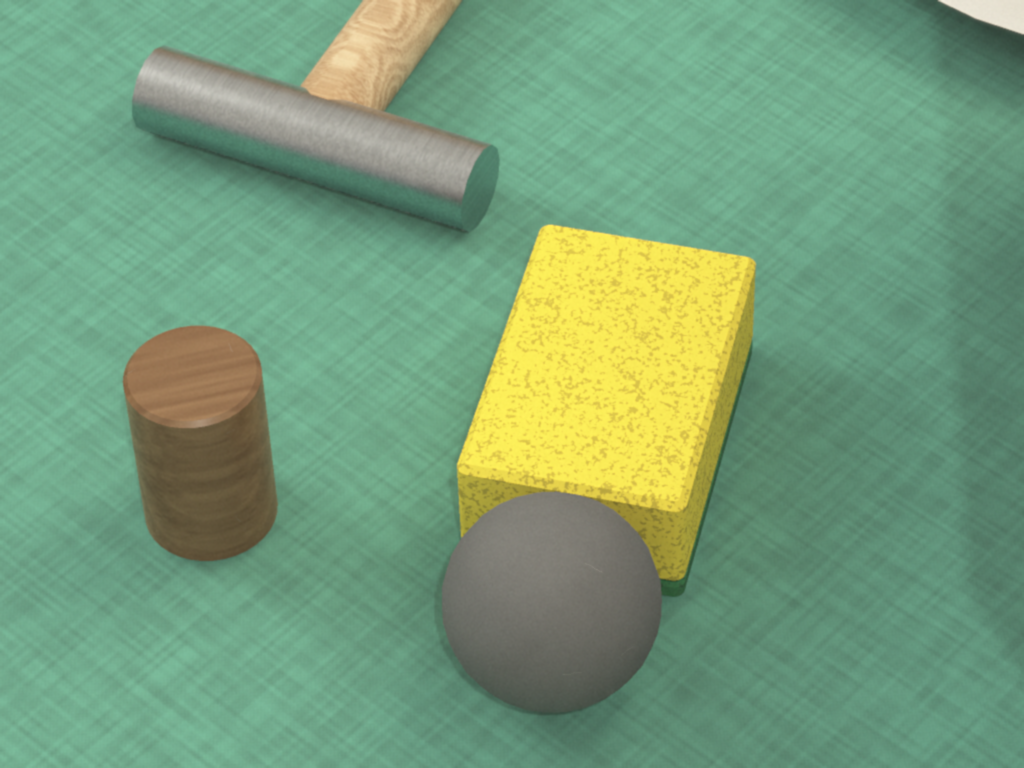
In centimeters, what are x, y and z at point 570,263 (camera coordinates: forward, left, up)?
(92.4, -1.6, 3.3)

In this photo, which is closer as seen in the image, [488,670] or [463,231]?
[488,670]

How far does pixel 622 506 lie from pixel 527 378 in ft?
0.16

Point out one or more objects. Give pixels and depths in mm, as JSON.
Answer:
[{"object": "sponge", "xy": [616, 386], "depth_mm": 893}, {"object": "ball", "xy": [551, 602], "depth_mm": 828}]

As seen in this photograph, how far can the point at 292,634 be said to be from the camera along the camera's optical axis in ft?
2.91

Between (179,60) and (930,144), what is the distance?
22.8cm

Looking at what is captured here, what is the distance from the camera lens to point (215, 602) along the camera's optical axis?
0.90 metres

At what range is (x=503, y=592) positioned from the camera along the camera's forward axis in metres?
0.83

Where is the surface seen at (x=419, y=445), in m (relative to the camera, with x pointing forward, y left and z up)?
(0.932, 0.026, -0.017)

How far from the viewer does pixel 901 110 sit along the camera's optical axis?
3.342ft

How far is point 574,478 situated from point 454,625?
0.181 ft

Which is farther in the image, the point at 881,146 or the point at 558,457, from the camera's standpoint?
the point at 881,146

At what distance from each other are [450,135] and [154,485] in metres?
0.16

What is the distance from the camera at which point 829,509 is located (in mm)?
912

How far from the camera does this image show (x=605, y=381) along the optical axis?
0.89 meters

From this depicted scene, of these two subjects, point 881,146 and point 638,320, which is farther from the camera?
point 881,146

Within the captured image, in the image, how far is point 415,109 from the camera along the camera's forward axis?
3.361 feet

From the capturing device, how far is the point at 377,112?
3.240 ft
